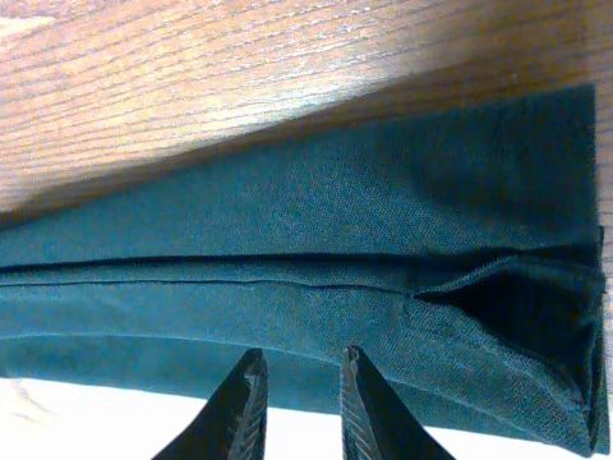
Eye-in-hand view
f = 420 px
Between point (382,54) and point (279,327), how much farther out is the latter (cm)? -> 4 centimeters, approximately.
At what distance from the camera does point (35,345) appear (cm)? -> Somewhere near 26 centimeters.
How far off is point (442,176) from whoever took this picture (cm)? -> Approximately 14 centimeters.
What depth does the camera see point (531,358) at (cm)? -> That's 14 centimeters.
